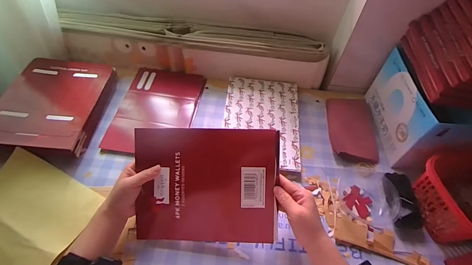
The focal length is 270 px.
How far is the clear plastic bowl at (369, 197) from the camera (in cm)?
53.2
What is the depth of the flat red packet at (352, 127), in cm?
65.3
